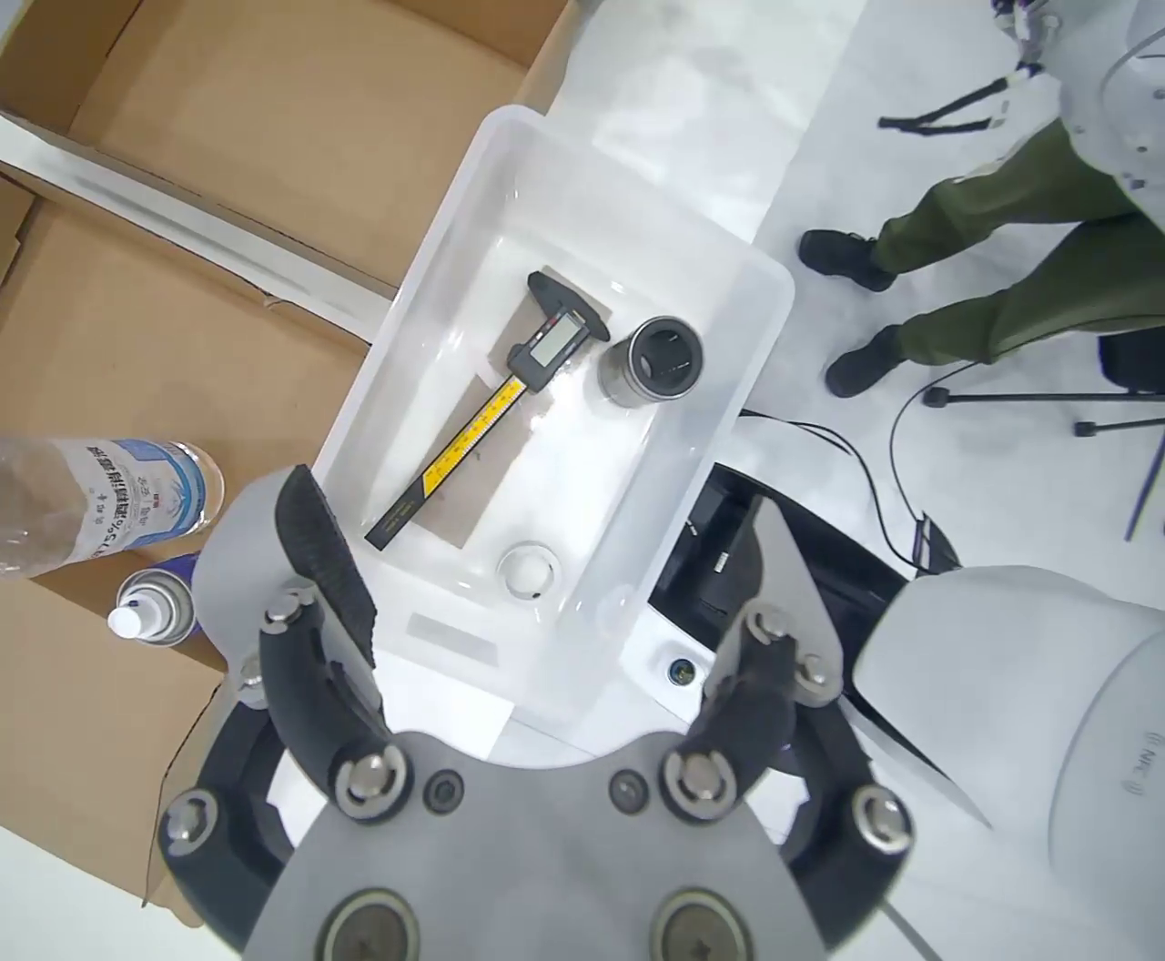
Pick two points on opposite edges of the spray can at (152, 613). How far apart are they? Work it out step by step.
Physical size ≈ 4.1 cm
Edge pixels: (152, 566), (152, 645)
Size in the image = 645 − 566 = 79 px
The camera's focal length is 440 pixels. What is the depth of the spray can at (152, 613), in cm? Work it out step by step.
Depth = focal length × physical size / size in the image = 440 × 4.1 / 79 = 22.8 cm
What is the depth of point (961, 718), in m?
0.328
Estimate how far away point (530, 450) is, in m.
0.332
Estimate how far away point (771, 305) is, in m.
0.259
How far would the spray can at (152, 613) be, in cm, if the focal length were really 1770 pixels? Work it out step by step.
Depth = focal length × physical size / size in the image = 1770 × 4.1 / 79 = 91.9 cm
